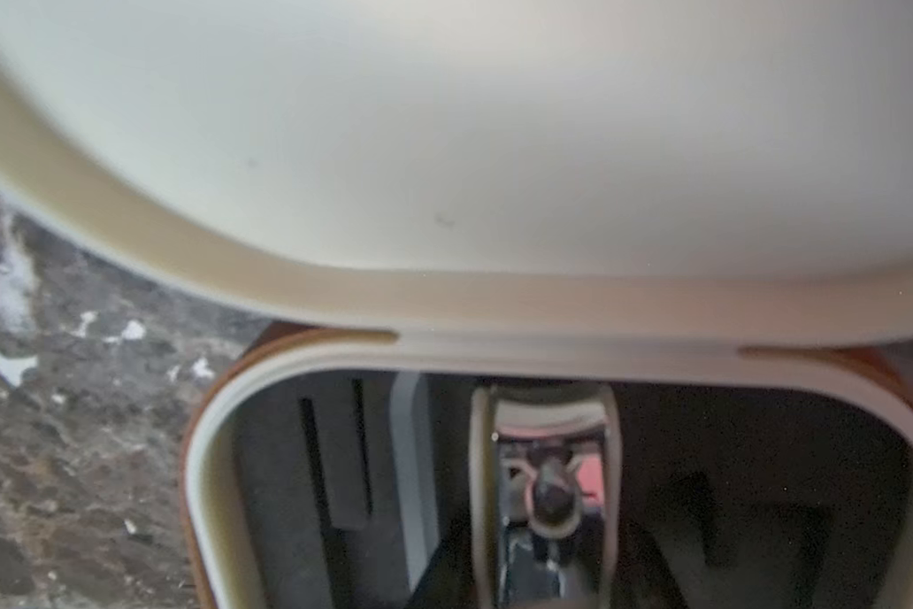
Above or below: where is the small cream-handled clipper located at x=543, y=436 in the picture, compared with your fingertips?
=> above
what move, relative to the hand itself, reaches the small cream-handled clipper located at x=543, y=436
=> right by 0.0 inches, then up by 1.2 inches, then back by 0.2 inches
